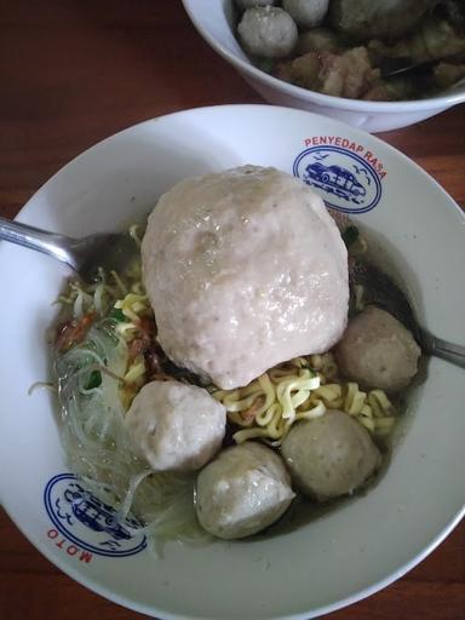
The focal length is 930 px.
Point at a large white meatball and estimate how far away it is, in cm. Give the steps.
Pixel: (244, 273)
Endpoints: (227, 171), (260, 372)
Apparent size = √((260 - 227)² + (372 - 171)²) = 204 px
Actual size ≈ 8.0 cm
Depth = focal length · actual size / apparent size = 930 · 8.0 / 204 = 36.5 cm
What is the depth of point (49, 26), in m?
0.515
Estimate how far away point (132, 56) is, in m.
0.503
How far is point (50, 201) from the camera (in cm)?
39.8
